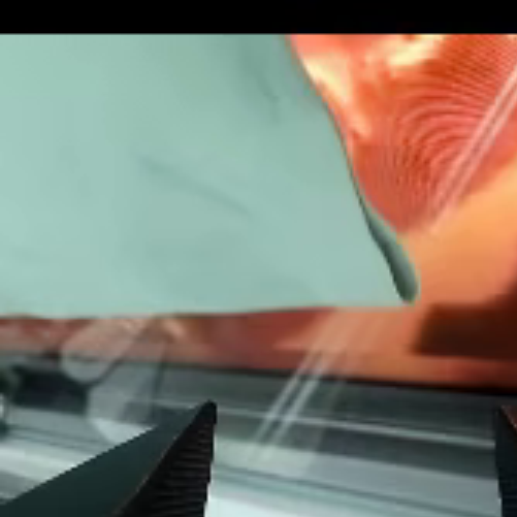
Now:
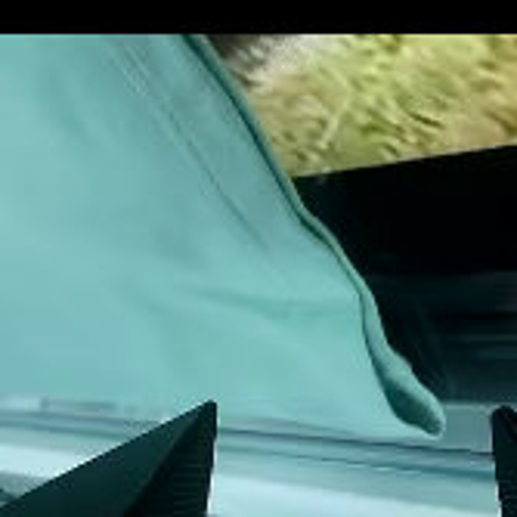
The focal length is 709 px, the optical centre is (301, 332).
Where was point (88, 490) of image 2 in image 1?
on the gripper
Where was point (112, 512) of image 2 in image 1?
on the gripper
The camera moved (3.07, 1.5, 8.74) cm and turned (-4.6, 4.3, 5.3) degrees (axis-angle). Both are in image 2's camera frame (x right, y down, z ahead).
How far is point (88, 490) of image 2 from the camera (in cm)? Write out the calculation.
Same point in image 1: it moves with the camera, so can't triangulate
Estimated depth ≈ 12.4 cm
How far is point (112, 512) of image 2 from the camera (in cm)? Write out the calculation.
Same point in image 1: it moves with the camera, so can't triangulate
Estimated depth ≈ 12.0 cm
